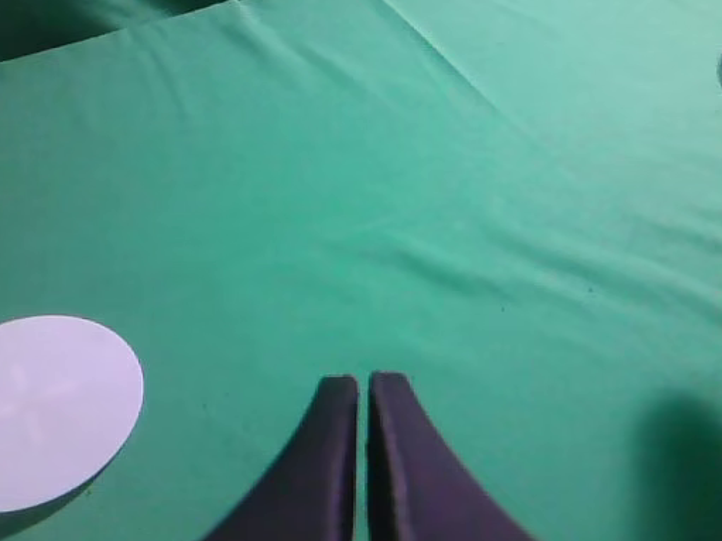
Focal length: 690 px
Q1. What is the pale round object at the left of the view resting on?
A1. It is resting on the green cloth.

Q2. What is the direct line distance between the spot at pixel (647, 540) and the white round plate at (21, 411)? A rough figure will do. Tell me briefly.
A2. Straight line: 0.31 metres.

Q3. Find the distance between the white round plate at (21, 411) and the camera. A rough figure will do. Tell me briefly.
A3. About 0.37 metres.

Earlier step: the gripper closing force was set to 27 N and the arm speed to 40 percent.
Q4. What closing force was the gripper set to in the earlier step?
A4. 27 N

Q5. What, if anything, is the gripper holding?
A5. The gripper isn't holding anything.

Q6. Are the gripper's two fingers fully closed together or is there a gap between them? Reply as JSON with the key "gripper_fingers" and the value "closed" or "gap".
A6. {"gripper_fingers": "gap"}

